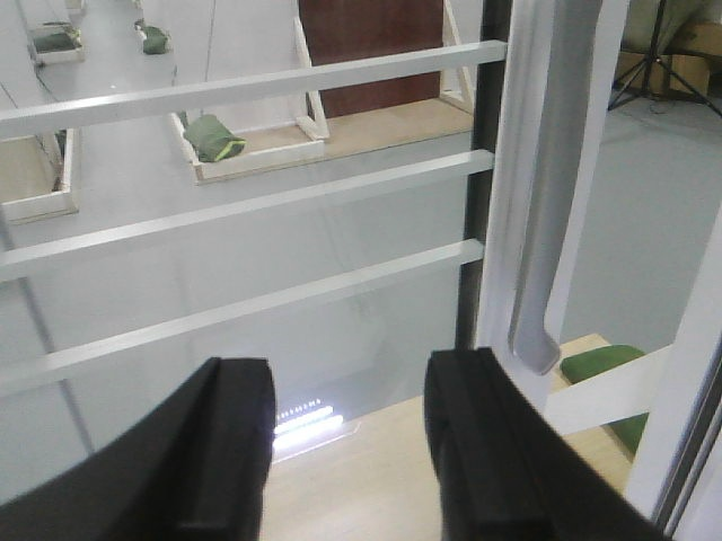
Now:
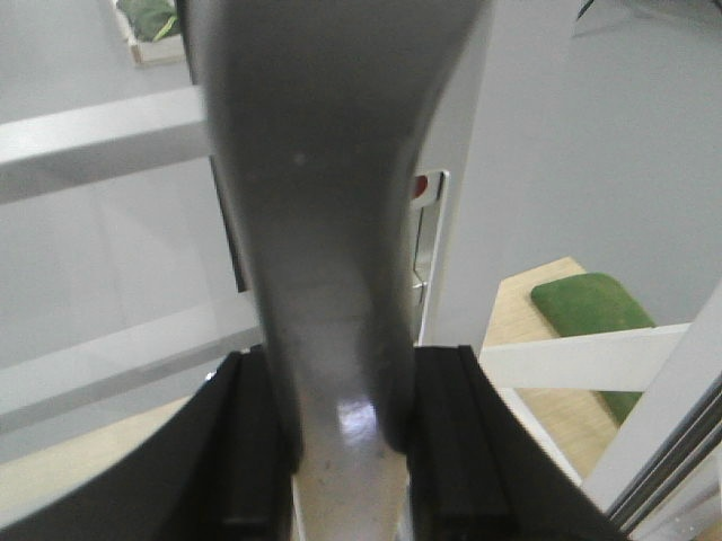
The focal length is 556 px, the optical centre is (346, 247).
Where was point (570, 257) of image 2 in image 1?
[597, 333]
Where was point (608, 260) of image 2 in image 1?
[635, 336]
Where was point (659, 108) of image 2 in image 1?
[670, 205]
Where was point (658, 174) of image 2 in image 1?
[675, 260]
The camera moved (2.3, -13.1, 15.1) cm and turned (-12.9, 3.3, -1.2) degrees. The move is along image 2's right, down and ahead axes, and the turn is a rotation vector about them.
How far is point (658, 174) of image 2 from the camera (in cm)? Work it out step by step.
Same point in image 1: (675, 260)
Lens distortion: small
Corrected for the turn = (675, 260) rotated by (12.9, -3.3, 1.2) degrees = (640, 141)
Parallax in y = 141 - 174 = -33 px
Pixels from centre = 141 - 247 = -106 px
Depth = (focal length * move down - pixels from centre * move ahead) / parallax = (556 * (-13.1) - (-106) * 15.1) / (-33) = (-7283.6 - (-1600.6)) / (-33) = -5683 / (-33) = 172.2 cm
